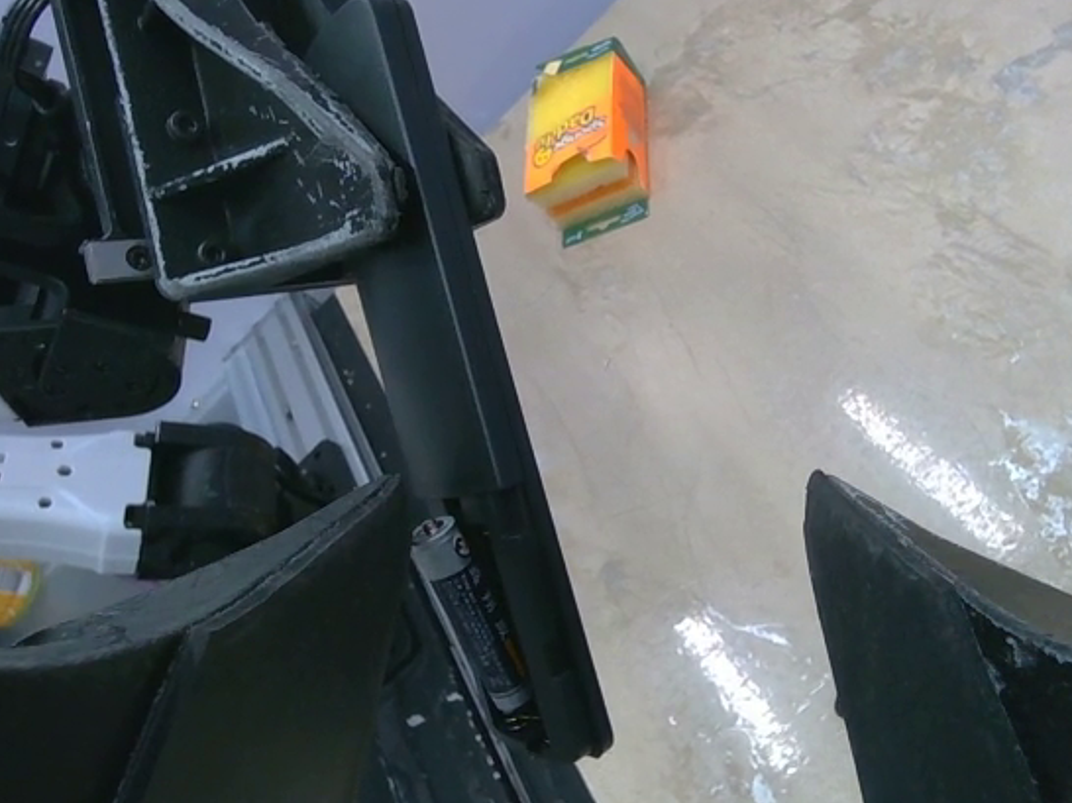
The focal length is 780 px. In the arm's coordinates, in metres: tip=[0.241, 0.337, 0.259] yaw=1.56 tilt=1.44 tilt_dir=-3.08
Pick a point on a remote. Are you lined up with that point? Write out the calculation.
Remote: at (450, 409)
Where the gripper would land if it went straight down: (891, 694)
Offset right in the picture ~ -0.020 m
Offset up in the picture ~ 0.013 m
Picture right, in the arm's axes = (cos(yaw), sin(yaw)) = (cos(1.56), sin(1.56)) = (0.011, 1.000)
Picture up, in the arm's axes = (-sin(yaw), cos(yaw)) = (-1.000, 0.011)
Move = offset right * picture right + offset up * picture up = -0.020 * (0.011, 1.000) + 0.013 * (-1.000, 0.011) = (-0.013, -0.020) m
New position = tip + move = (0.241, 0.337) + (-0.013, -0.020) = (0.228, 0.317) m
Distance to move = sqrt((-0.013)**2 + (-0.020)**2) = 0.024 m
Lined up (within 0.02 m)? 0.024 >= 0.02, so no
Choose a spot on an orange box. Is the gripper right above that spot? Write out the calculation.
Orange box: at (591, 136)
Where the gripper would land if it went straight down: (891, 694)
Offset right in the picture ~ -0.115 m
Offset up in the picture ~ 0.349 m
Picture right, in the arm's axes = (cos(yaw), sin(yaw)) = (cos(1.56), sin(1.56)) = (0.011, 1.000)
Picture up, in the arm's axes = (-sin(yaw), cos(yaw)) = (-1.000, 0.011)
Move = offset right * picture right + offset up * picture up = -0.115 * (0.011, 1.000) + 0.349 * (-1.000, 0.011) = (-0.350, -0.111) m
New position = tip + move = (0.241, 0.337) + (-0.350, -0.111) = (-0.109, 0.226) m
Distance to move = sqrt((-0.350)**2 + (-0.111)**2) = 0.367 m
Lined up (within 0.02 m)? 0.367 >= 0.02, so no
